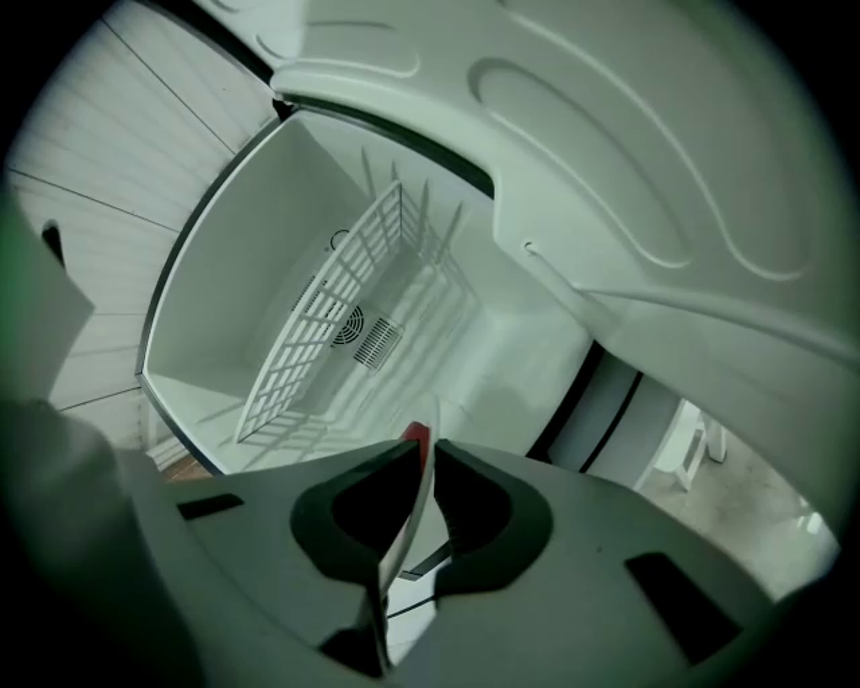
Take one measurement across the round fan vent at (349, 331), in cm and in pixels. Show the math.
True size ≈ 6.3 cm
Opposite edges: (341, 344), (362, 314)
Size in pixels = √((362 − 341)² + (344 − 314)²) = 37 px
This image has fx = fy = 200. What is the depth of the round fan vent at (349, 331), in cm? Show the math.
Depth = focal length × true size / size in pixels = 200 × 6.3 / 37 = 34.1 cm
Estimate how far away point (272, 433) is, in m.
0.229
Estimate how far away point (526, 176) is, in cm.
9.1
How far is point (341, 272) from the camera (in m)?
0.210
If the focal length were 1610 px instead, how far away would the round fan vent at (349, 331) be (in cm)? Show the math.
Depth = focal length × true size / size in pixels = 1610 × 6.3 / 37 = 274.1 cm
